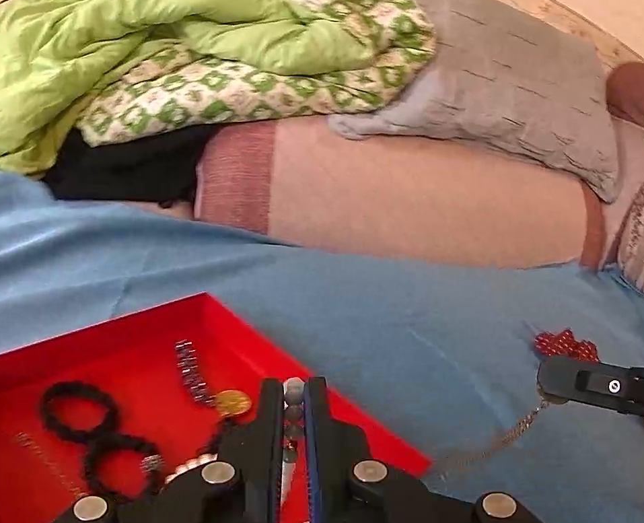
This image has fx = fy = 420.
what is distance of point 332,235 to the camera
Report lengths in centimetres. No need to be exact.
61 centimetres
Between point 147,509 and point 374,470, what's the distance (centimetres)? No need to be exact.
5 centimetres
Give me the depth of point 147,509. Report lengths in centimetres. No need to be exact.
7 centimetres
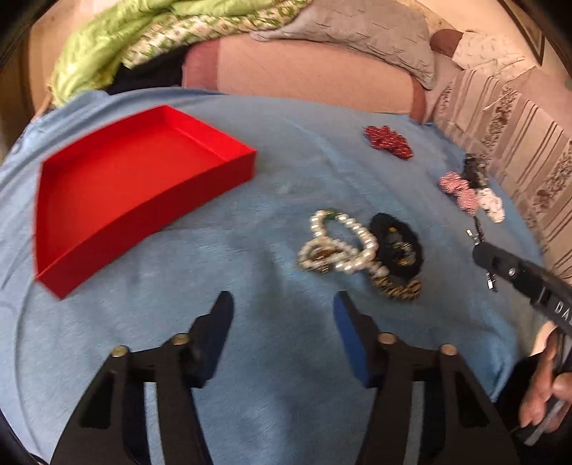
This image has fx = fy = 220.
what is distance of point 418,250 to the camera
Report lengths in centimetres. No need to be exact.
18 centimetres
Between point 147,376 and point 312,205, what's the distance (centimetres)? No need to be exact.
20 centimetres
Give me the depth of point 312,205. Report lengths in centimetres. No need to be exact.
22 centimetres
